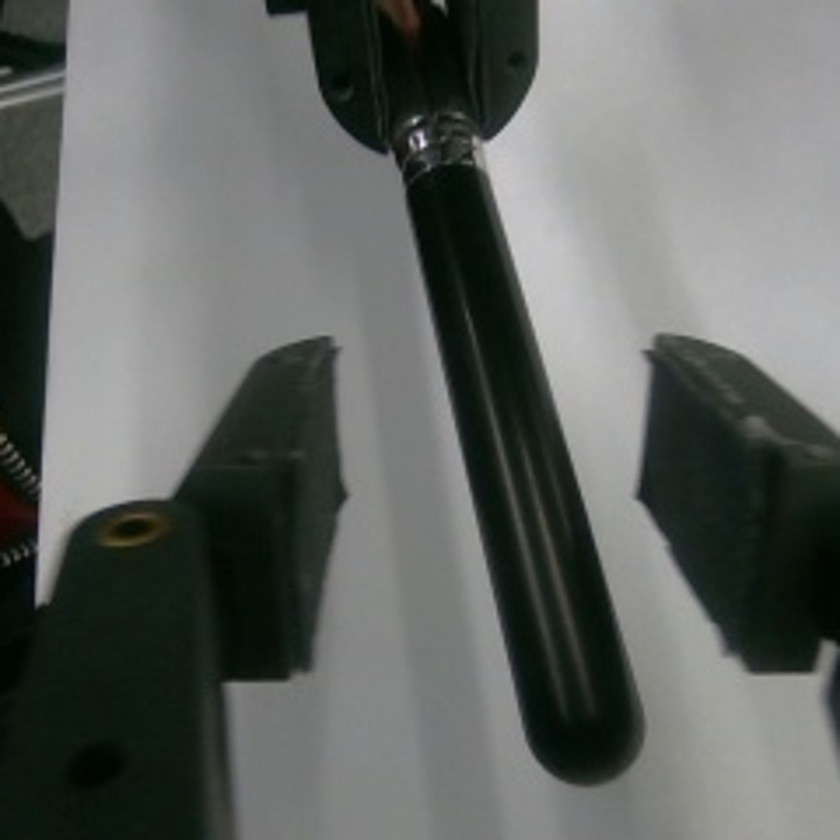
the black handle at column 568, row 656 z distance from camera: 7.7 centimeters
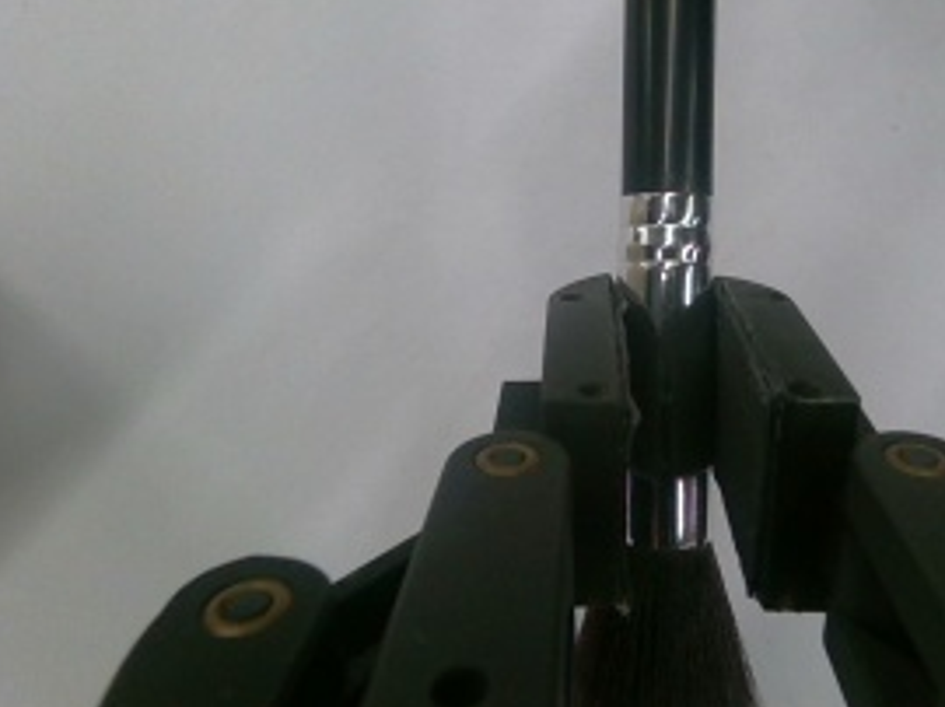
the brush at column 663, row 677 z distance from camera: 8.3 centimeters
